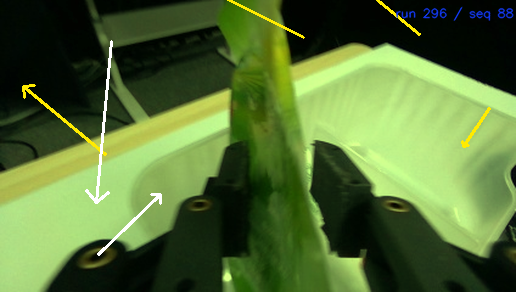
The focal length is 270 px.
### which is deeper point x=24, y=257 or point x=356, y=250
Point x=24, y=257.

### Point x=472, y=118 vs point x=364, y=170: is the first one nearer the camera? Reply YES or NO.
YES.

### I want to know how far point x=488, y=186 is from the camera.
Roughly 21.6 cm.

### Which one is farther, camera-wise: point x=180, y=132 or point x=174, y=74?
Point x=174, y=74.

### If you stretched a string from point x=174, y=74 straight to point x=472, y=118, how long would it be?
Roughly 164.2 cm.

